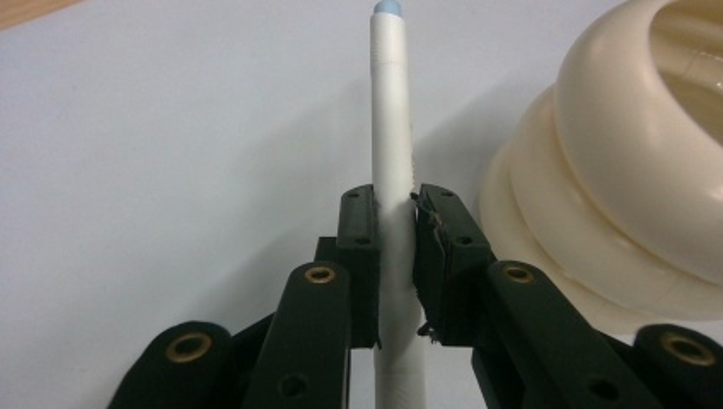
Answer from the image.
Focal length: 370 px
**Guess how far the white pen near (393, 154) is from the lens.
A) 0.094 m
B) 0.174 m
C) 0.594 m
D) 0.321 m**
A

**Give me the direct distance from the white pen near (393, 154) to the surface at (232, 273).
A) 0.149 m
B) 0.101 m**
B

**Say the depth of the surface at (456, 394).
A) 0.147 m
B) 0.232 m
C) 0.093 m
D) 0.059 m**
A

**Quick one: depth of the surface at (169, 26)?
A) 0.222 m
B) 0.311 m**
A

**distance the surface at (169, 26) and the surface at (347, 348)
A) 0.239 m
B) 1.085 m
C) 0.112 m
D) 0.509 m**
A

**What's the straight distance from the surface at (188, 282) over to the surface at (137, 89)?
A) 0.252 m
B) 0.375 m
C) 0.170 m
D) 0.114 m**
D

